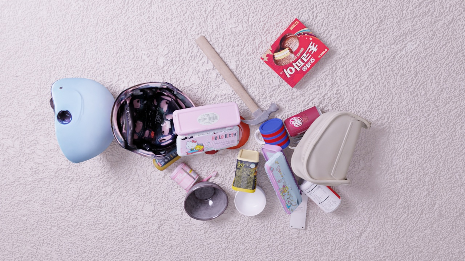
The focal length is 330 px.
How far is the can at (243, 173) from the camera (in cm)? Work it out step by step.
Edges: (249, 150), (243, 191)
Physical size ~ 13.4 cm
Size in the image = sqrt((249 - 243)**2 + (191 - 150)**2) = 41 px
Depth = focal length * physical size / size in the image = 330 * 13.4 / 41 = 107.9 cm
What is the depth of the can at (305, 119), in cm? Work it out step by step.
Edges: (286, 129), (321, 113)
Physical size ~ 11.9 cm
Size in the image = sqrt((321 - 286)**2 + (129 - 113)**2) = 38 px
Depth = focal length * physical size / size in the image = 330 * 11.9 / 38 = 103.3 cm
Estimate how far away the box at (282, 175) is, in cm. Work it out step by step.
Edges: (265, 144), (295, 209)
Physical size ~ 21.9 cm
Size in the image = sqrt((295 - 265)**2 + (209 - 144)**2) = 72 px
Depth = focal length * physical size / size in the image = 330 * 21.9 / 72 = 100.4 cm
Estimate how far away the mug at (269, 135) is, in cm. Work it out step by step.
Edges: (254, 134), (287, 134)
Physical size ~ 10.4 cm
Size in the image = 287 - 254 = 33 px
Depth = focal length * physical size / size in the image = 330 * 10.4 / 33 = 104.0 cm
